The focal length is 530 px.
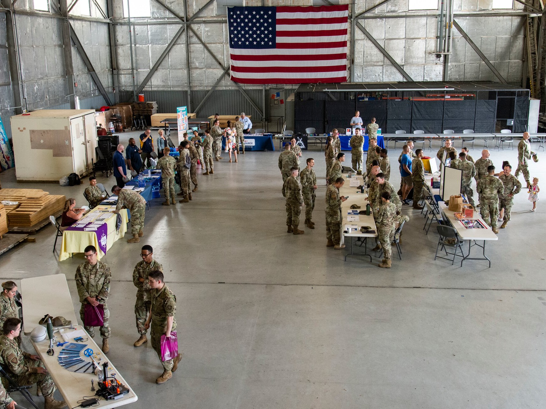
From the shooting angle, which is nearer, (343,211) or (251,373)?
(251,373)

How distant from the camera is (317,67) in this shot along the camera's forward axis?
24539mm

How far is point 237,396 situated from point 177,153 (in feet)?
39.0

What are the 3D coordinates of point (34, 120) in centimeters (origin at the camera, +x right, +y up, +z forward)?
(-732, 257, 1605)

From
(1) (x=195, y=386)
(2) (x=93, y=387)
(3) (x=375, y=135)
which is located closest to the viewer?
(2) (x=93, y=387)

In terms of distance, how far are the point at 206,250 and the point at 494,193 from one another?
6.17 metres

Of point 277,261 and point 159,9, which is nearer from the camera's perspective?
point 277,261

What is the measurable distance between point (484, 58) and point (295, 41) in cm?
988

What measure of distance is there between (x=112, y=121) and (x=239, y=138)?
329 inches

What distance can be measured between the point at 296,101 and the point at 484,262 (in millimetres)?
13682

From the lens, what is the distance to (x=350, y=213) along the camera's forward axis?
10.9m

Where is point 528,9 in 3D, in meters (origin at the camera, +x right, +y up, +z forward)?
(12.39, 9.48, 25.84)

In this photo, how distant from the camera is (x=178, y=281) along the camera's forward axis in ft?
31.4

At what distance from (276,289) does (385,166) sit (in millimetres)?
5572

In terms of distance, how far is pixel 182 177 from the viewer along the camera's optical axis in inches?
565

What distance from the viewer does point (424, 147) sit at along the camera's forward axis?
869 inches

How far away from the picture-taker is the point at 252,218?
13.1 metres

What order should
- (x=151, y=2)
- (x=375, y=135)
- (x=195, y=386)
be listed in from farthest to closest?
1. (x=151, y=2)
2. (x=375, y=135)
3. (x=195, y=386)

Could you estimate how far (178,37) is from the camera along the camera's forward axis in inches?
1101

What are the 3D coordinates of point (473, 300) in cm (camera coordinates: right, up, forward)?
(329, -159, 875)

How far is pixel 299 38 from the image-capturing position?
24056 mm

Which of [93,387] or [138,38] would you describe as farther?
[138,38]

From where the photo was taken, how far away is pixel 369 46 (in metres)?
27.0
